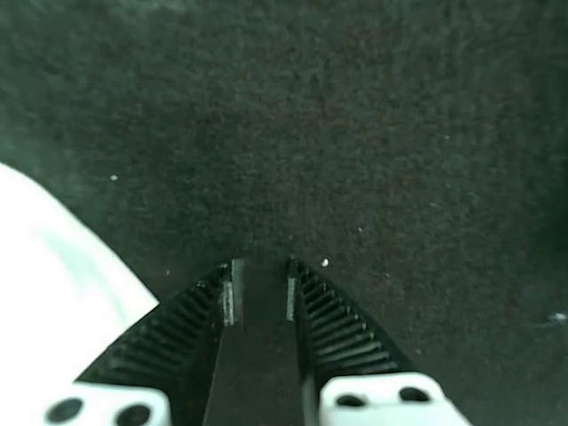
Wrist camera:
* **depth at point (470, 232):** 13 centimeters
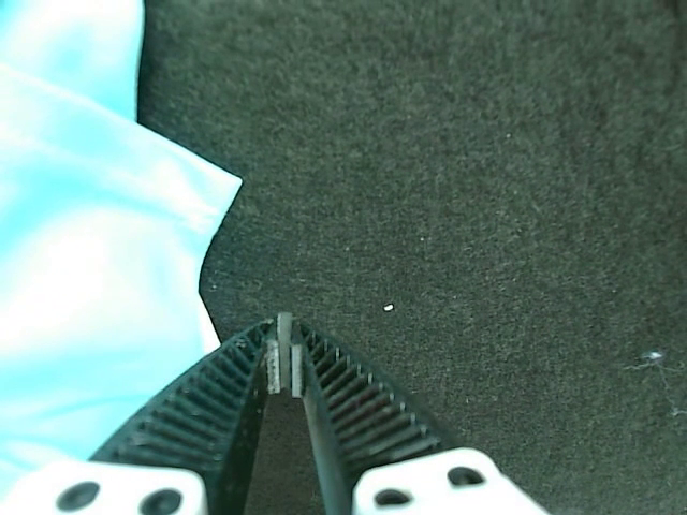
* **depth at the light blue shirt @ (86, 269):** 15 centimeters
